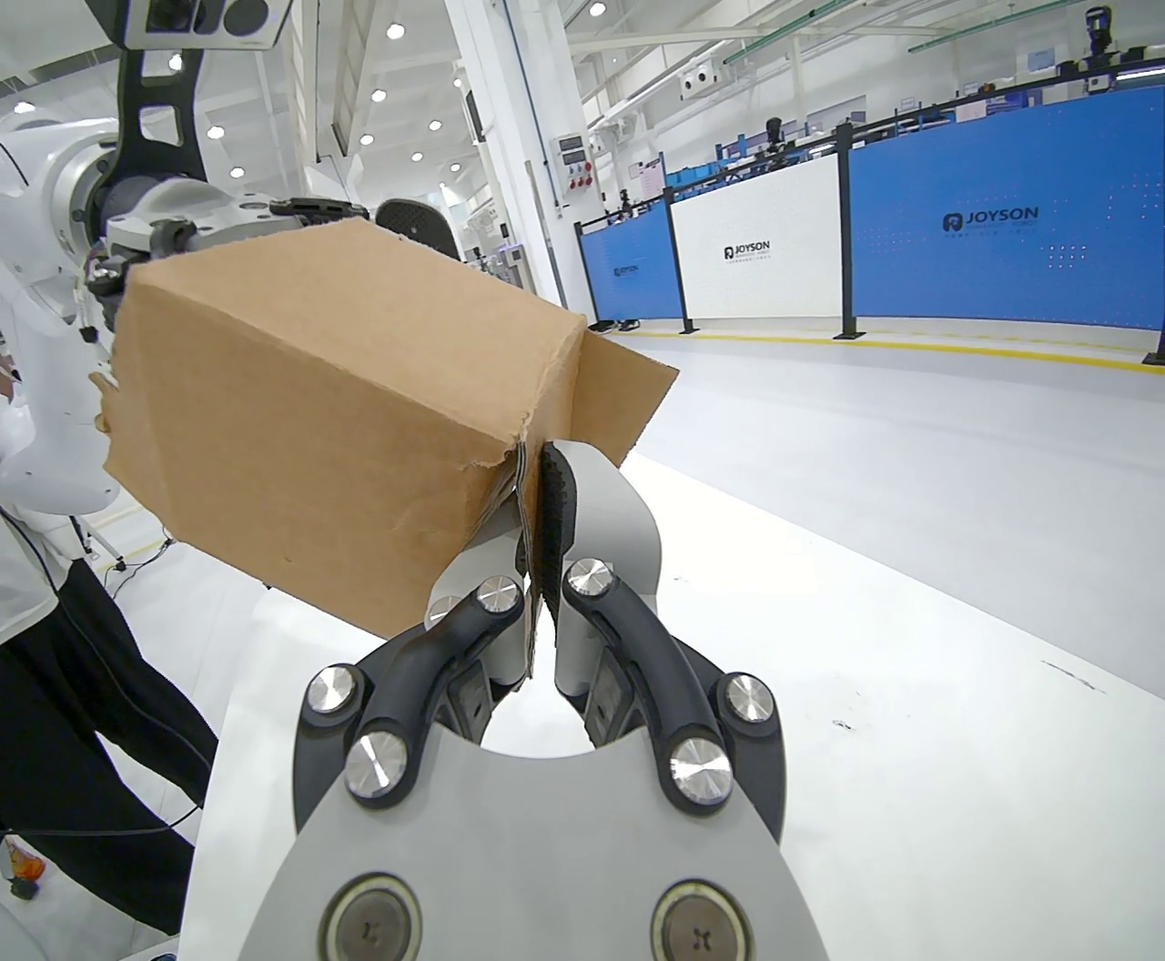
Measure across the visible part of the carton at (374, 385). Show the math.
Real span ~ 10.6 cm
Edge pixels: (279, 588), (437, 254)
Span in the image = sqrt((437 - 279)**2 + (588 - 254)**2) = 369 px
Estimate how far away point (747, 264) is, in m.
3.116
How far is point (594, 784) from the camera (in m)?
0.057
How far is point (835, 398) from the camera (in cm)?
216.0
